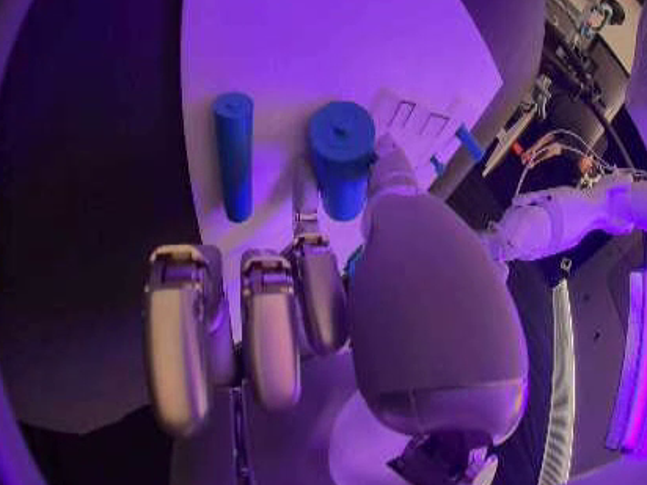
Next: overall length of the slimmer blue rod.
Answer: 4.8 cm end to end.
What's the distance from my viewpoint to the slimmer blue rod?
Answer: Approximately 7.0 cm.
